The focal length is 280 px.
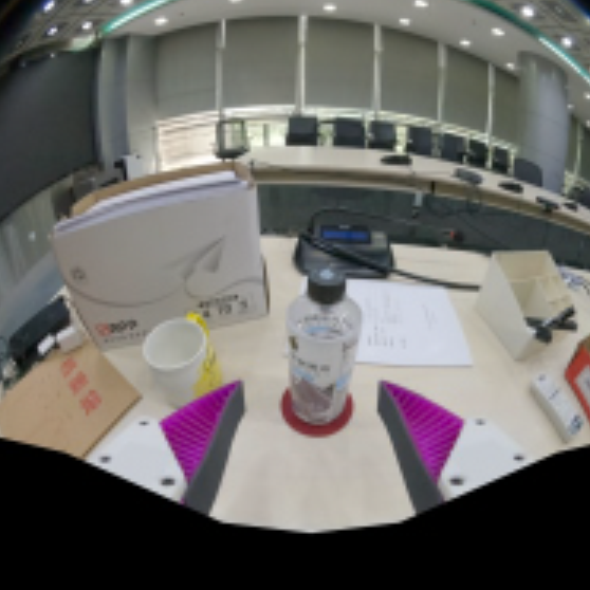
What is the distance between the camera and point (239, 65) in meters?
3.383

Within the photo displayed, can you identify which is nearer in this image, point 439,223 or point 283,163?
point 283,163

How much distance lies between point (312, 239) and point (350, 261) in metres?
0.094

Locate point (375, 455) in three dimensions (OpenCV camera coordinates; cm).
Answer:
(8.8, 18.4, 26.8)

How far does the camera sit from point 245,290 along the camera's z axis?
414 mm

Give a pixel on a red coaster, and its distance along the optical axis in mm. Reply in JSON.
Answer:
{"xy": [318, 429], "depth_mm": 299}

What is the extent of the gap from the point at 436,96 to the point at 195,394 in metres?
5.858

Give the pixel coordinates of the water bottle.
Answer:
(325, 340)

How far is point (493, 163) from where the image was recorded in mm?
4190

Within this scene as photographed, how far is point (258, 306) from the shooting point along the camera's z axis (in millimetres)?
442

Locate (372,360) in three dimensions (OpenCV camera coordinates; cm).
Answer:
(11.0, 9.4, 38.0)

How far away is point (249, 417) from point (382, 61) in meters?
5.503

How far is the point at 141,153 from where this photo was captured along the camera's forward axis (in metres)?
3.538

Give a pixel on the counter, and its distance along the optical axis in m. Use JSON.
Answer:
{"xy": [432, 372], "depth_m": 0.356}

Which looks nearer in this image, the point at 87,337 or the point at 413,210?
the point at 87,337

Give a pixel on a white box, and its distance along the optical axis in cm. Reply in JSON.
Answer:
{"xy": [153, 245], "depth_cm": 31.6}

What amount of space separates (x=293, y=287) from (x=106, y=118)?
13.929 ft

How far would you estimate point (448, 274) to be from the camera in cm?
55.6

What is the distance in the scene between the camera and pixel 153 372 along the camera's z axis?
279 millimetres

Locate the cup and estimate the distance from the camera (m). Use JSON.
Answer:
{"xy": [176, 356], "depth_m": 0.349}

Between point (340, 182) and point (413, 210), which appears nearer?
point (340, 182)

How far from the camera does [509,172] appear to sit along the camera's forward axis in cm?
424.1
